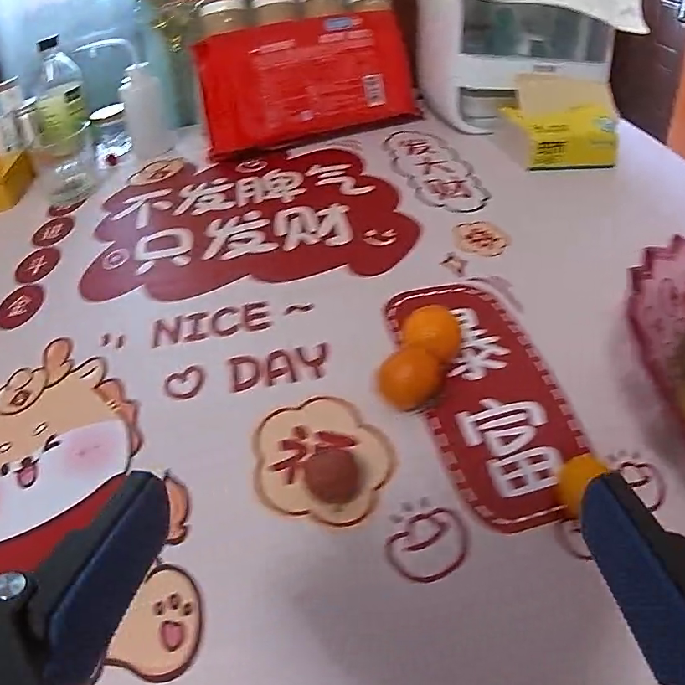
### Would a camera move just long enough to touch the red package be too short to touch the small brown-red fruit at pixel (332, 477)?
no

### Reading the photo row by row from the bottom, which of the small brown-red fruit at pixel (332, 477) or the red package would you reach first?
the small brown-red fruit

